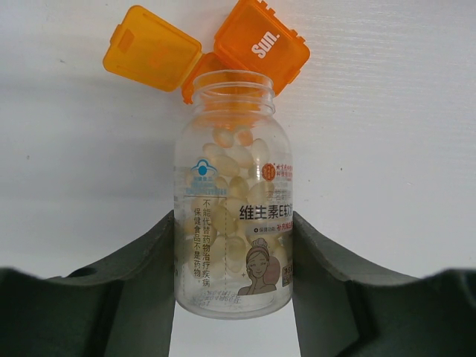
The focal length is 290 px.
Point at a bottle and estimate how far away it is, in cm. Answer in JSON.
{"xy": [233, 172], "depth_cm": 10.6}
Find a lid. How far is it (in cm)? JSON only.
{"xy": [149, 52], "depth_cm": 12.4}
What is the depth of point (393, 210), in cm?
19.8
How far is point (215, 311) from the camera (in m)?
0.104
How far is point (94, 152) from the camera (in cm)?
19.2
